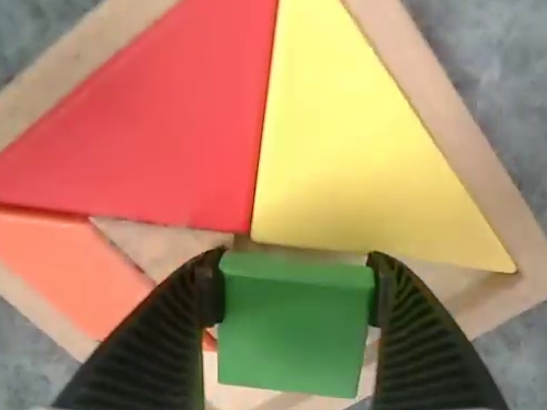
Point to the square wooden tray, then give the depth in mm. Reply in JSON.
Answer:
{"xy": [460, 143], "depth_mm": 109}

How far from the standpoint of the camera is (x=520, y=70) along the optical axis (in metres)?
0.110

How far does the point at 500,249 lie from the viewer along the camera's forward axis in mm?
120

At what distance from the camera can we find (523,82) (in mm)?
111

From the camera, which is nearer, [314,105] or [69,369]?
[314,105]

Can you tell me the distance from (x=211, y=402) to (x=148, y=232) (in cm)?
6.5

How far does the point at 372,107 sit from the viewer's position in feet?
0.344

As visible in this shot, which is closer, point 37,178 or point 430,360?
point 430,360

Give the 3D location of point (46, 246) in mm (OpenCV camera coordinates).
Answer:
(-54, 10, 123)

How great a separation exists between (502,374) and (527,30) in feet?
0.330

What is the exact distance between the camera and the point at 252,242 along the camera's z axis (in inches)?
4.90

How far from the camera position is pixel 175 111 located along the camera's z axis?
4.22 inches

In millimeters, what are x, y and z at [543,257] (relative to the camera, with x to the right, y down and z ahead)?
(68, 13, 121)

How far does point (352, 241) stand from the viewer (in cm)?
12.0

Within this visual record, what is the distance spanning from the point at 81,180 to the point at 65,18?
0.117 feet

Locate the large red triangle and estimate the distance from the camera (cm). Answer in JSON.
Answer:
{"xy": [150, 111], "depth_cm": 10.8}

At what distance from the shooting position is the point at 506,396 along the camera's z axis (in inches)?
5.95

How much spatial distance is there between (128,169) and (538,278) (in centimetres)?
10.5

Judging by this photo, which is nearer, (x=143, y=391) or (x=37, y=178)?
(x=143, y=391)

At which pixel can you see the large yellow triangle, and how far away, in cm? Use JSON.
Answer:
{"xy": [352, 143], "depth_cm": 10.9}
